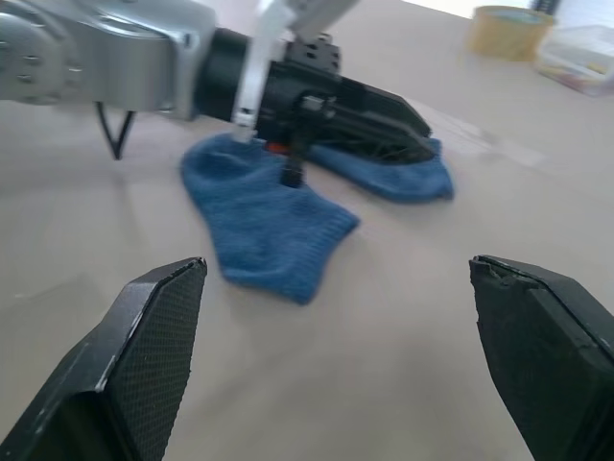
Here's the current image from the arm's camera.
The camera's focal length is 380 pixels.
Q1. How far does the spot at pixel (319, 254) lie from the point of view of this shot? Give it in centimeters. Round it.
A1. Approximately 21 cm.

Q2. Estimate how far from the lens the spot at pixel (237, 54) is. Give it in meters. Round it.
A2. Approximately 0.19 m.

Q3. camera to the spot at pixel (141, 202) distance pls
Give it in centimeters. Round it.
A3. Approximately 26 cm.

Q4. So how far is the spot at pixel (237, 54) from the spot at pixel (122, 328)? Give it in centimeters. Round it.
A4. Approximately 17 cm.

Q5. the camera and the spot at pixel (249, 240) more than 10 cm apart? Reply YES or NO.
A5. YES.

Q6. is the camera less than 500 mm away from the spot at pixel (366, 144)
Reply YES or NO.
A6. YES.

